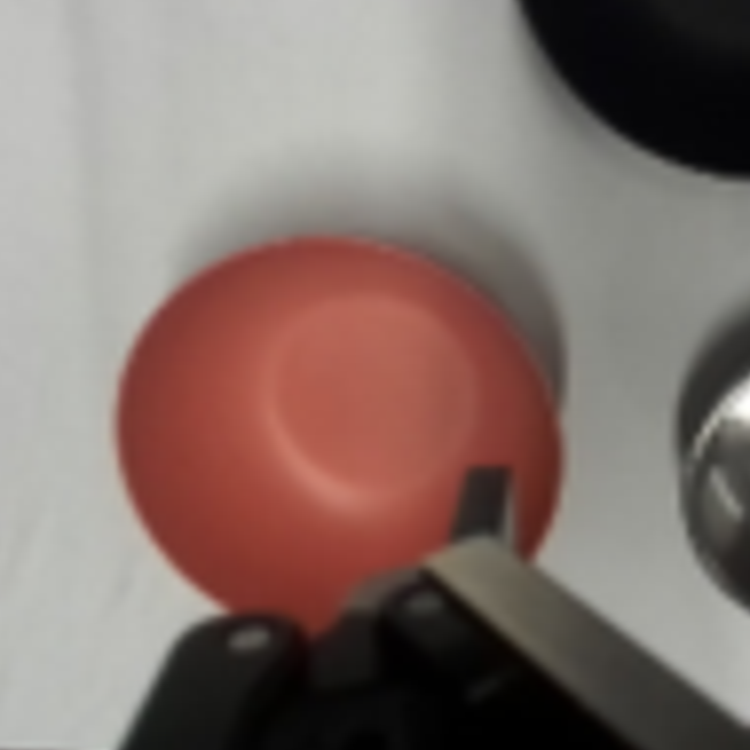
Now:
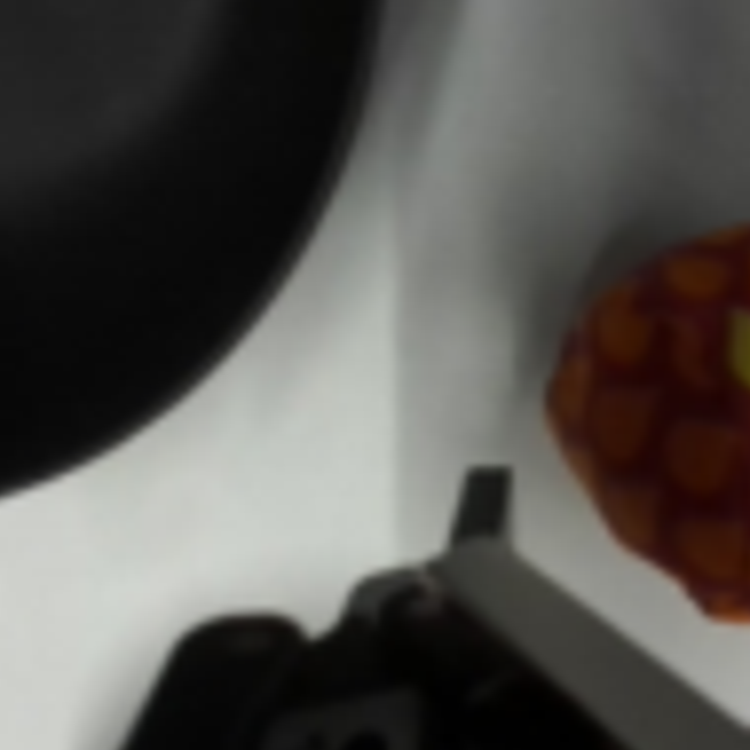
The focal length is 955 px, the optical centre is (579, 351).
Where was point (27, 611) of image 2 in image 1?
[685, 275]
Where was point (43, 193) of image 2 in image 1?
out of view
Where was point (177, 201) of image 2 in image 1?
out of view
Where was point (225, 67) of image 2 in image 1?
out of view
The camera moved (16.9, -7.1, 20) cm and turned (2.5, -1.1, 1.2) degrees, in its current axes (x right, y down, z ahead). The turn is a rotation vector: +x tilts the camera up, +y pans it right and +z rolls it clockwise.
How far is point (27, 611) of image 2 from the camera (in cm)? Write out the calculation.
Match in image 1: (685, 275)
Lens distortion: small
Without the rotation = (685, 275) rotated by (-2.5, 1.1, -1.2) degrees = (702, 314)
Parallax in x = 702 − 27 = 675 px
Pixels from centre = 702 − 579 = 123 px
Depth = (focal length × move right − pixels from centre × move ahead) / parallax = (955 × 16.9 − 123 × 20) / 675 = (16139.5 − 2460) / 675 = 13679.5 / 675 = 20.3 cm
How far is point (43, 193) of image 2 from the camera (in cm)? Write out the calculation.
Match in image 1: out of view, so can't triangulate
Depth by eye ≈ 17.3 cm
